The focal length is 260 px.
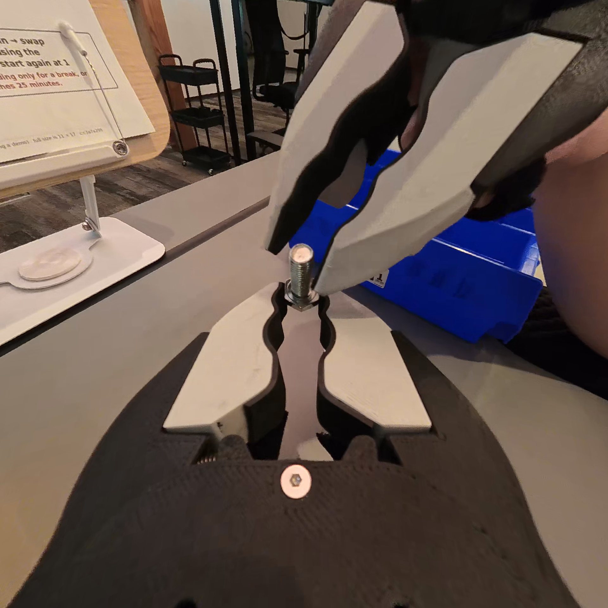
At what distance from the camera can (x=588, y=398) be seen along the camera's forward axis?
242 millimetres

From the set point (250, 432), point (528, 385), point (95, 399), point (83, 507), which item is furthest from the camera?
point (528, 385)

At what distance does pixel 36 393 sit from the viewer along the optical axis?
0.221m

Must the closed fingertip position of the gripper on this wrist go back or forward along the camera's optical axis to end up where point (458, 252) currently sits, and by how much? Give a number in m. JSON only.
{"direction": "forward", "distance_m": 0.078}

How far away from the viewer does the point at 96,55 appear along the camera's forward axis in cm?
23.1

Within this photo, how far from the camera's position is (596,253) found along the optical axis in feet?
0.588

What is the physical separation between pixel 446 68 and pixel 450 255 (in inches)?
7.09

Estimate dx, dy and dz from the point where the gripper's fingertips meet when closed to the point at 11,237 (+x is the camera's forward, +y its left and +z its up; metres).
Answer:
(1.419, 1.791, 0.399)

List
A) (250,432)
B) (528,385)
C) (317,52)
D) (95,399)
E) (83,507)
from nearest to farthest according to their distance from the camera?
(83,507)
(250,432)
(317,52)
(95,399)
(528,385)

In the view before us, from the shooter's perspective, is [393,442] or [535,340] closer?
[393,442]

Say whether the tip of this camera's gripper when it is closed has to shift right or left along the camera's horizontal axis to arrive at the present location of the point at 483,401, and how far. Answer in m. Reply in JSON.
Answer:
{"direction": "right", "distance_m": 0.167}

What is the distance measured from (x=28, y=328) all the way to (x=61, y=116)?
204mm

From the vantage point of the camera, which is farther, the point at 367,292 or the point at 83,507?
the point at 367,292

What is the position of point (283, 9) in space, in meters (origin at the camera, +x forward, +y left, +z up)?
(4.205, 0.342, 4.862)

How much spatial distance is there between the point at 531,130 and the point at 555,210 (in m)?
0.162

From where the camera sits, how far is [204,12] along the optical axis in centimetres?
388.9

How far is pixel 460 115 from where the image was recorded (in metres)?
0.072

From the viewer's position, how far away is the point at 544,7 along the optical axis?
0.069m

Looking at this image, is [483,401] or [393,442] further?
[483,401]

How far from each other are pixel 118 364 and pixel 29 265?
202 mm

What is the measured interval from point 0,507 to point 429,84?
1.120 ft

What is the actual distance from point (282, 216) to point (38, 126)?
0.263 m

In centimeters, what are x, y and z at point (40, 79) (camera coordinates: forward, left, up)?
(20.8, 21.5, 18.3)

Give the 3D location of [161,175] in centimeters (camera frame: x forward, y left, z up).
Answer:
(224.1, 125.4, 112.6)

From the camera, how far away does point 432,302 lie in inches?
10.86

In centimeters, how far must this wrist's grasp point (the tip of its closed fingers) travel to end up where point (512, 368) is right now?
25.5

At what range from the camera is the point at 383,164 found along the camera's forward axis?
0.414m
